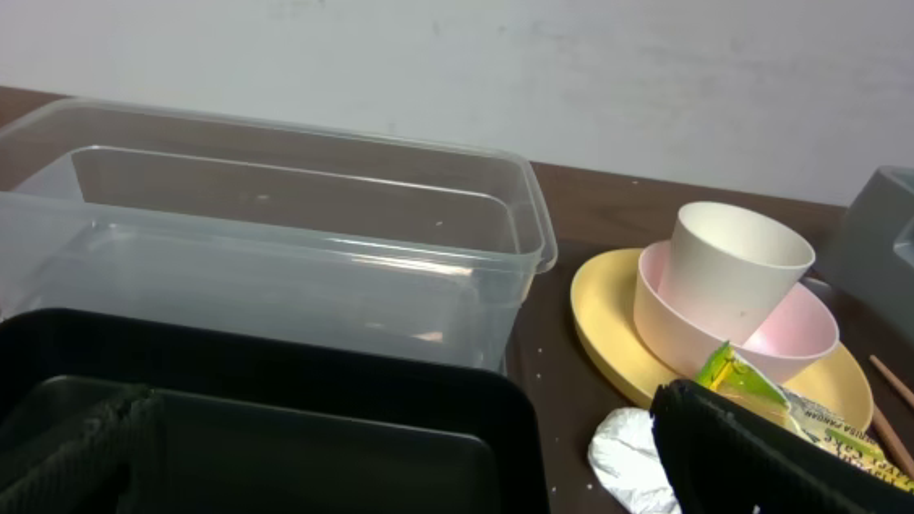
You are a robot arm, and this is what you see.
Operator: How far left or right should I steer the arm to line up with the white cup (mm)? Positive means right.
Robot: 189
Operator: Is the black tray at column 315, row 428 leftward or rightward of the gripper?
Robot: left
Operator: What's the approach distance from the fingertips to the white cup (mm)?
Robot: 186
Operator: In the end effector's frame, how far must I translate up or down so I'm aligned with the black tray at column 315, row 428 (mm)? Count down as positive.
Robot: 144
